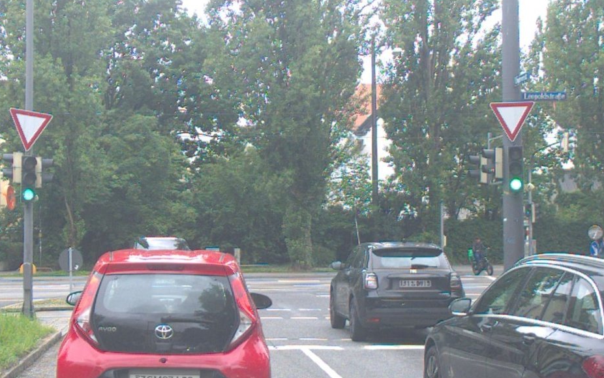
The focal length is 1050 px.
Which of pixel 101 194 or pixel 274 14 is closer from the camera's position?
pixel 274 14

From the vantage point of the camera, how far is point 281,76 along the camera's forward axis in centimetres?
5219

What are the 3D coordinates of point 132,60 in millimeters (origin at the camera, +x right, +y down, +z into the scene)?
(-11640, -8449, 72192)

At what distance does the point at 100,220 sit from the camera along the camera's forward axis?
5701cm

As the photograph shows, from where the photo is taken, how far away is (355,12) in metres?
50.2

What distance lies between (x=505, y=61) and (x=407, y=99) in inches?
251

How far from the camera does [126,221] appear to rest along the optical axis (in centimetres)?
6022

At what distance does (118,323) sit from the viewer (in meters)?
7.44

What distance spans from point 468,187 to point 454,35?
12066 mm

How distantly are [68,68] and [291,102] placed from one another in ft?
37.9

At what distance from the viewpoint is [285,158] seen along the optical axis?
51437 mm

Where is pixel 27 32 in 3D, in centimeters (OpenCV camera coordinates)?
(-1290, -704, 4897)

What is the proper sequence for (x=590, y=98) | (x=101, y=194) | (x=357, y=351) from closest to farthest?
(x=357, y=351) < (x=101, y=194) < (x=590, y=98)

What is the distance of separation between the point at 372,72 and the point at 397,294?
4482 cm

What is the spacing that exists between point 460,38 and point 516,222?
34.6ft

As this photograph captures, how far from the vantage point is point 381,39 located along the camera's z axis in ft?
165

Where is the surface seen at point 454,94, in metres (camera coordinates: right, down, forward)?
(8.18, -4.81, 58.00)

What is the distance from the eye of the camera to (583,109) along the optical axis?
59529mm

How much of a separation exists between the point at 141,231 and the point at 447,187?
757 inches

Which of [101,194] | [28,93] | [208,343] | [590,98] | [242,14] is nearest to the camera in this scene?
[208,343]

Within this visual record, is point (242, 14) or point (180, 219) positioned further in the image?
point (180, 219)

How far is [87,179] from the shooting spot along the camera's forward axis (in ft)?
165

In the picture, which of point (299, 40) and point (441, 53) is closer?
point (299, 40)
